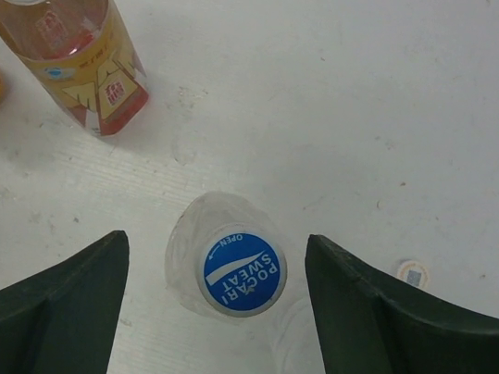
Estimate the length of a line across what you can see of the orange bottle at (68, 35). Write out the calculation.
Physical size ~ 5.5 cm
Edges: (29, 67), (111, 1)
Size in the image = sqrt((111 - 29)**2 + (67 - 1)**2) = 105 px
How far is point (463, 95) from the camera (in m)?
0.36
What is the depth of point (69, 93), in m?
0.24
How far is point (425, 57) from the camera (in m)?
0.37
